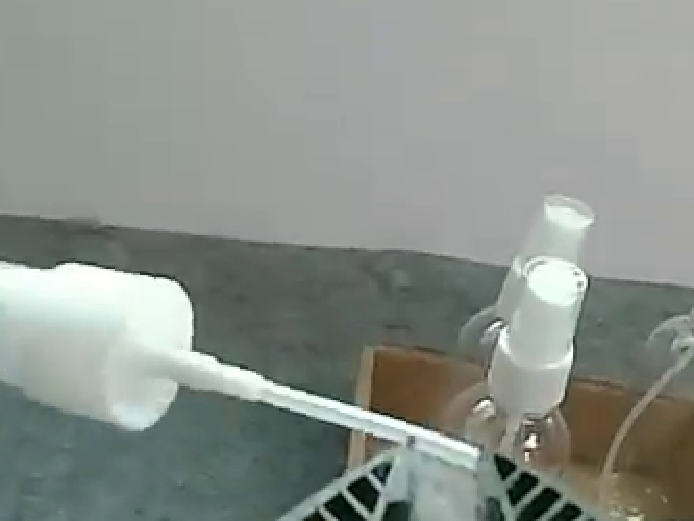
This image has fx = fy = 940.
Looking at point column 422, row 196 and point column 255, row 344, what sits nearer the lens is point column 255, row 344.
Along the camera's viewing axis, point column 540, row 319 is two hundred forty-four millimetres out.
The z-distance from the camera to point column 355, row 455 is three hundred nineteen millimetres.
The actual distance between point column 422, row 196 and point column 255, row 344 is close to one hundred twenty-nine millimetres.
From point column 355, row 376 to point column 359, row 278 it is eighty-two millimetres.
Relative to the camera, point column 249, row 280 sits at a depth of four hundred seventy-five millimetres.
